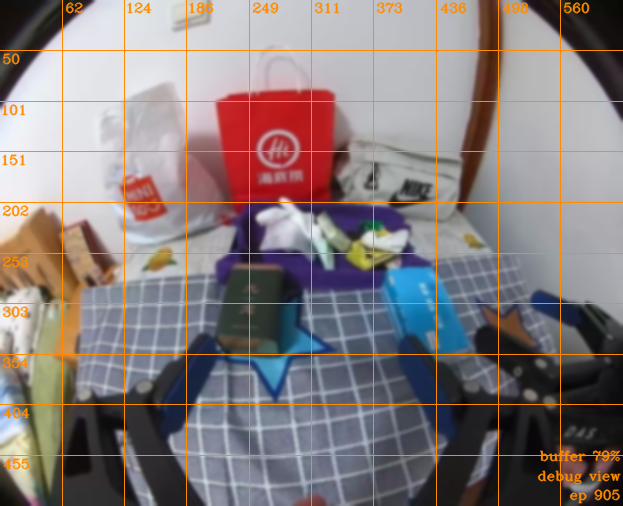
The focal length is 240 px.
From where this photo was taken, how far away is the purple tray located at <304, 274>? 37.5 cm
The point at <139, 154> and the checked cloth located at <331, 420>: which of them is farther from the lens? the point at <139, 154>
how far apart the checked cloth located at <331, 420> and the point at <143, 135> 51.7 cm
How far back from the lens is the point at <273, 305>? 30.3 cm
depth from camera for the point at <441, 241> 50.0 cm
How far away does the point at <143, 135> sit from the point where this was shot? 28.4 cm
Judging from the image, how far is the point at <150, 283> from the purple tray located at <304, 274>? 27.9 cm
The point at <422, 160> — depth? 49.0 cm
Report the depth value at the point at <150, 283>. 36.3 cm
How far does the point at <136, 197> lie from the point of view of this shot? 35.2 cm
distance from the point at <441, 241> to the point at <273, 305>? 42.4 cm
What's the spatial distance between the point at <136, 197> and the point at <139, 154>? 8.6 cm
